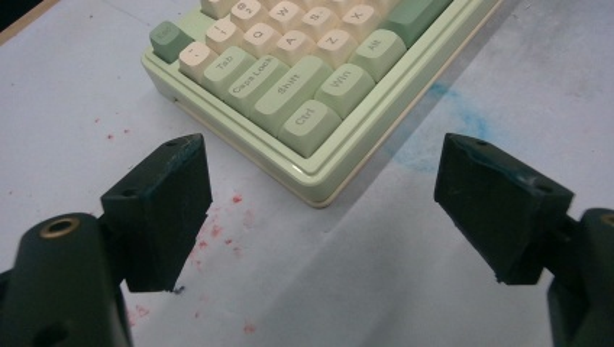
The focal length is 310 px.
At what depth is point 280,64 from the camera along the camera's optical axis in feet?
0.478

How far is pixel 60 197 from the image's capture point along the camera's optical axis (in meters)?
0.185

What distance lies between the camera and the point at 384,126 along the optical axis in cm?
13.9

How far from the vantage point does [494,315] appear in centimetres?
10.5

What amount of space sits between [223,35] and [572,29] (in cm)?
17.0

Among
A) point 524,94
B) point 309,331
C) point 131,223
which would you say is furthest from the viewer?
point 524,94

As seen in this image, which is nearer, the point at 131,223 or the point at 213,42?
the point at 131,223

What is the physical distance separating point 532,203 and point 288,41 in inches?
4.88

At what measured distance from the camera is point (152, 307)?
0.450ft

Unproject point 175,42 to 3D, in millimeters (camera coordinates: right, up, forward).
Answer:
(-70, 71, 169)

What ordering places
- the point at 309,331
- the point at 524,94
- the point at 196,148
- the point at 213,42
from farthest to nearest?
the point at 213,42 → the point at 524,94 → the point at 309,331 → the point at 196,148

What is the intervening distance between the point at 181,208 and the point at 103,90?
0.195 m

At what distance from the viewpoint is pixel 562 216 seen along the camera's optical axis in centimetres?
6.8

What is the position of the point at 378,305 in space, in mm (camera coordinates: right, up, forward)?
(27, -49, 115)

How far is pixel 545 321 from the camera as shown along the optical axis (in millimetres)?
100

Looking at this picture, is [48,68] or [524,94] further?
[48,68]

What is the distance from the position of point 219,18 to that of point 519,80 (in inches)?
6.26

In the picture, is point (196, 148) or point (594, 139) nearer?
point (196, 148)

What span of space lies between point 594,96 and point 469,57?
0.175 feet

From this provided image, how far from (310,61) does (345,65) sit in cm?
1.6

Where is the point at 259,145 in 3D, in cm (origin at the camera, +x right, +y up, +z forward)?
(-2.0, 1.2, 13.7)

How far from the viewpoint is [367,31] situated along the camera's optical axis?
14.6cm

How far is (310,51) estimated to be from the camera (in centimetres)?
15.1
